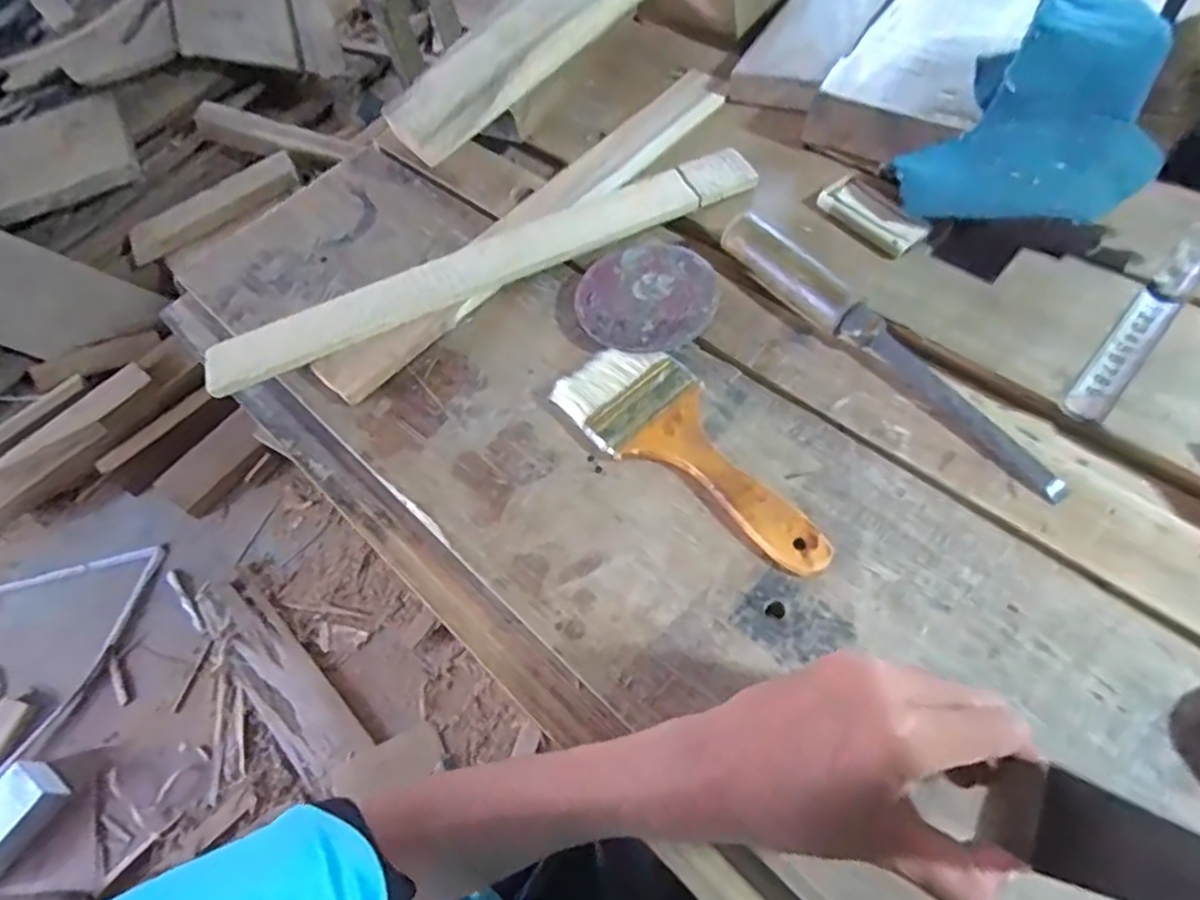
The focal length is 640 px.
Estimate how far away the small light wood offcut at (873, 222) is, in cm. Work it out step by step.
Edges: (826, 186), (916, 247)
True size parallel to the image plane ≈ 7.6 cm
Apparent size = sqrt((916 - 826)^2 + (247 - 186)^2) = 109 px
Distance = focal length * true size / apparent size = 640 * 7.6 / 109 = 44.6 cm
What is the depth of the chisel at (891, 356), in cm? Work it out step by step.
Edges: (728, 226), (1067, 489)
True size parallel to the image plane ≈ 26.0 cm
Apparent size = sqrt((1067 - 728)^2 + (489 - 226)^2) = 429 px
Distance = focal length * true size / apparent size = 640 * 26.0 / 429 = 38.8 cm
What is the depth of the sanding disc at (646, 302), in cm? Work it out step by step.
Edges: (573, 295), (719, 295)
True size parallel to the image plane ≈ 9.9 cm
Apparent size = 719 - 573 = 146 px
Distance = focal length * true size / apparent size = 640 * 9.9 / 146 = 43.4 cm
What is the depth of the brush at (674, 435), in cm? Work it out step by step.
Edges: (555, 381), (831, 561)
True size parallel to the image plane ≈ 19.1 cm
Apparent size = sqrt((831 - 555)^2 + (561 - 381)^2) = 330 px
Distance = focal length * true size / apparent size = 640 * 19.1 / 330 = 37.0 cm
